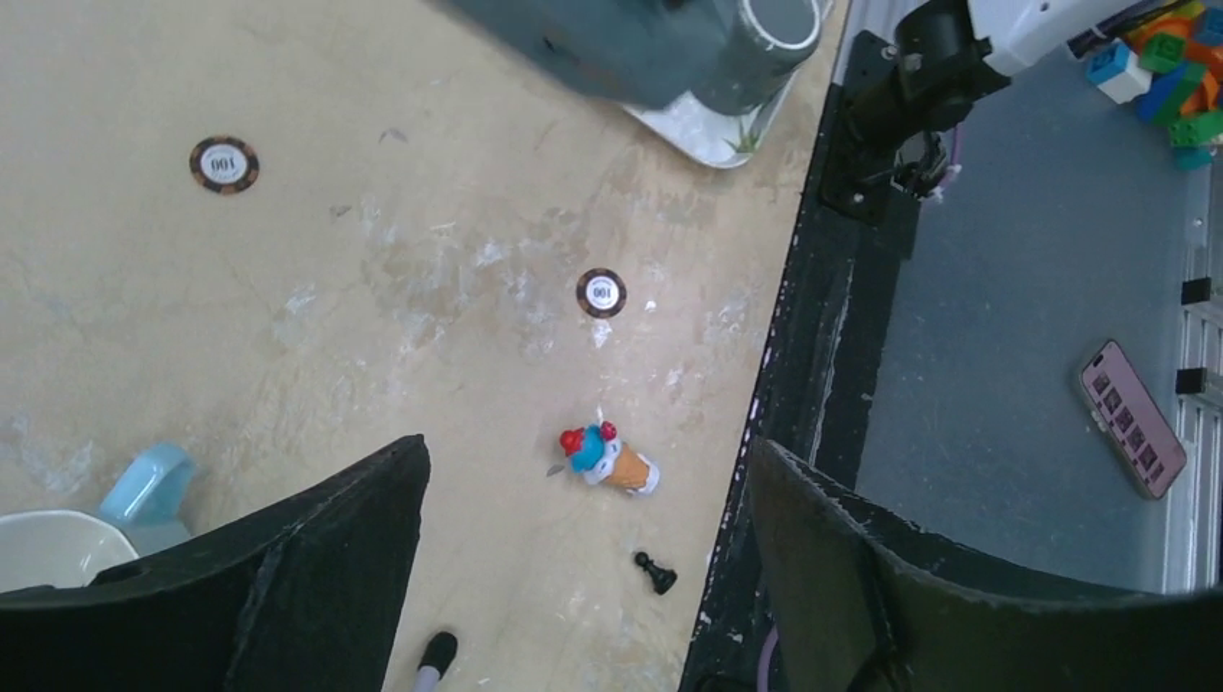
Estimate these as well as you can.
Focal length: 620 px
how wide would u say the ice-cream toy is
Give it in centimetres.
Around 3.7 centimetres
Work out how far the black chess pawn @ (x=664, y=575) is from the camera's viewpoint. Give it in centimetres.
Around 44.9 centimetres
